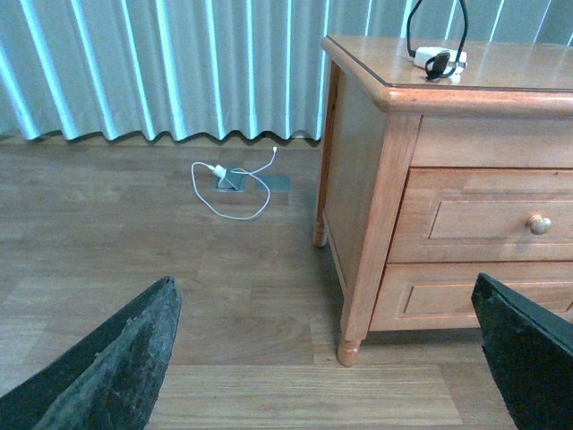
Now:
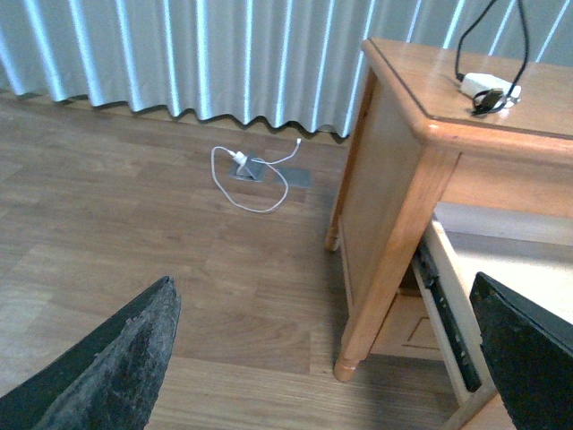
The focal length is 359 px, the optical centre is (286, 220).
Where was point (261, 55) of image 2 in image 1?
[228, 71]
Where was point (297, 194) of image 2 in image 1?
[280, 199]
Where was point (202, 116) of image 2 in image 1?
[178, 137]
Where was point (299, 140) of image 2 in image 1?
[275, 148]
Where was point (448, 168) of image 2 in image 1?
[413, 132]
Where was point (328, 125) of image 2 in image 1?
[301, 131]
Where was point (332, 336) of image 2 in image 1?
[331, 325]
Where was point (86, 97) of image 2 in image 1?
[59, 132]
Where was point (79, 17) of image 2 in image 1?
[44, 54]
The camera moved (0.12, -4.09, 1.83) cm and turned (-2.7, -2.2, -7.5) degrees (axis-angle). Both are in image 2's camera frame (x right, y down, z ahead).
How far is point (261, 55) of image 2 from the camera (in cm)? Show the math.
In image 1: (228, 71)
Lens distortion: small
Corrected for the turn = (228, 71) rotated by (2.7, 2.2, 7.5) degrees = (262, 46)
Parallax in y = 46 - 55 = -9 px, too small to triangulate
Depth by eye: about 132.5 cm
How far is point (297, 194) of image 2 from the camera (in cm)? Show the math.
In image 1: (280, 199)
Lens distortion: small
Corrected for the turn = (280, 199) rotated by (2.7, 2.2, 7.5) degrees = (298, 182)
Parallax in y = 182 - 194 = -12 px
Pixels from centre = 182 - 220 = -38 px
Depth = (focal length * move down - pixels from centre * move ahead) / parallax = (359 * (-4.09) - (-38) * 1.83) / (-12) = (-1468.31 - (-69.54)) / (-12) = -1398.77 / (-12) = 116.6 cm
